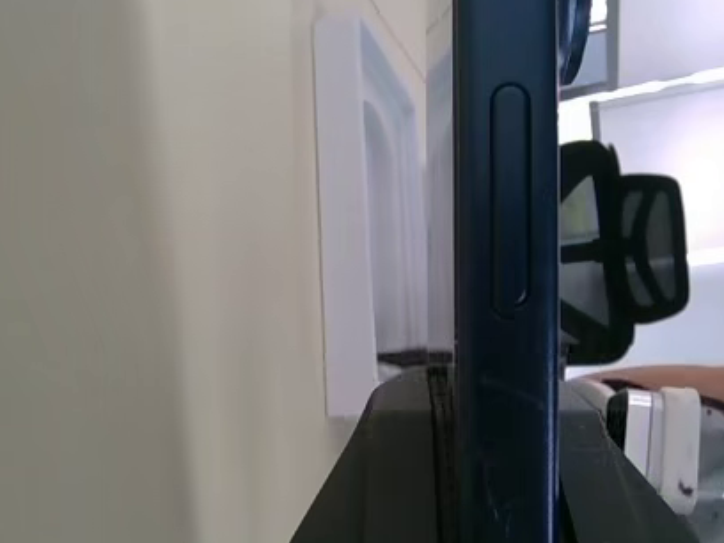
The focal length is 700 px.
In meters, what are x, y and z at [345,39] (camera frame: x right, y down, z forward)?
(-0.007, -0.099, 0.310)

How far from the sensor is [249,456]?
0.662 feet

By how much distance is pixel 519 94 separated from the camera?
0.210 ft

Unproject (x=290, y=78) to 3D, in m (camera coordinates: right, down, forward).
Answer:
(-0.026, -0.071, 0.268)

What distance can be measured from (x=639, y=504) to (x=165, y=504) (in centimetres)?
12.6

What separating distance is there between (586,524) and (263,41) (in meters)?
0.22

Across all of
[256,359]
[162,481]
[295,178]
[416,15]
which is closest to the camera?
[162,481]

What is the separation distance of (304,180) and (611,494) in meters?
0.21

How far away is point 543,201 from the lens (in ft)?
0.21

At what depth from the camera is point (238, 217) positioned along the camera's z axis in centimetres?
21.5

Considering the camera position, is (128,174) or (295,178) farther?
(295,178)

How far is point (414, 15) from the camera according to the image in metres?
0.47

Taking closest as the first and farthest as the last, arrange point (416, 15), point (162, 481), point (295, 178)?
point (162, 481)
point (295, 178)
point (416, 15)

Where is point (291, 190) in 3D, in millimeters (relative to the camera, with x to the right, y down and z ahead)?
(-25, -29, 257)

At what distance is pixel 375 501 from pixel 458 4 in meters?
0.05

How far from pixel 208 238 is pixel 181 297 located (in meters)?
0.02

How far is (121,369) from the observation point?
0.15m

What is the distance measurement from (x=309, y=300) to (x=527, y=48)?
0.20 metres

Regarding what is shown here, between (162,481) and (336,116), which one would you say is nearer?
(162,481)

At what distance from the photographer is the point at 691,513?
0.31 meters

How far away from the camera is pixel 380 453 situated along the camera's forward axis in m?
0.07

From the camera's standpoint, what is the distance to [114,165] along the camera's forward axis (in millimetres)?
163

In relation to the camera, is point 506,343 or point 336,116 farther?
point 336,116
